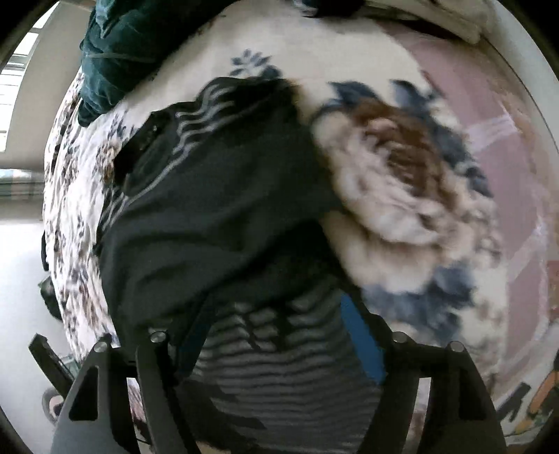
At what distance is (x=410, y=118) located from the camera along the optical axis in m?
0.18

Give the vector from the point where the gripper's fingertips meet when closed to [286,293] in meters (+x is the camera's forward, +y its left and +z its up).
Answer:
(0.093, -0.006, -0.026)

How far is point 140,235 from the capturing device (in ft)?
0.87

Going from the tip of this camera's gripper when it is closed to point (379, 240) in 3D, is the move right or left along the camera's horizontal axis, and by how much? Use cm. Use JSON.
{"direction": "right", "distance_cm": 10.1}

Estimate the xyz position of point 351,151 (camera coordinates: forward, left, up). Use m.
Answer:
(0.206, -0.076, 0.088)

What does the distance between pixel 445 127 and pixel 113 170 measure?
0.57 meters

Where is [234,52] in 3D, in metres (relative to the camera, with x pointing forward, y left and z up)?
(0.246, 0.071, 0.292)

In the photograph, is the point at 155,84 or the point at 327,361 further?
the point at 155,84

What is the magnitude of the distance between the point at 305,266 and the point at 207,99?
24.9 centimetres

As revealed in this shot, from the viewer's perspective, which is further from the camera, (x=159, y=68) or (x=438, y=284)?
(x=159, y=68)

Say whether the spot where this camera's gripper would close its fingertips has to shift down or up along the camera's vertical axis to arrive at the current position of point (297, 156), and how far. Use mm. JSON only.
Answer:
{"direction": "up", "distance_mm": 118}

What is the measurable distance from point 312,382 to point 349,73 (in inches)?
15.15

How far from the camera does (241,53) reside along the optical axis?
242 mm

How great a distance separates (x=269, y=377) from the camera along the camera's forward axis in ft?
0.78

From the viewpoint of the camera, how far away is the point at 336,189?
0.21 meters

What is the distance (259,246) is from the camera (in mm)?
216

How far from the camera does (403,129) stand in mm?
184

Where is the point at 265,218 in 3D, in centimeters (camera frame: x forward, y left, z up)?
(21.5, 1.4, 1.7)

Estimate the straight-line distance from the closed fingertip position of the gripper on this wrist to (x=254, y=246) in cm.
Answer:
9.5

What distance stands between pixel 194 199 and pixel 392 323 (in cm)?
26.6

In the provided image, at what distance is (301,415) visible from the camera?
22.7 centimetres

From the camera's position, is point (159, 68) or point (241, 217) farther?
point (159, 68)

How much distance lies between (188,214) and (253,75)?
21.2 centimetres

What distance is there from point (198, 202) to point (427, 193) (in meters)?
0.25

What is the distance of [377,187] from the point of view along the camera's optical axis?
0.20 metres
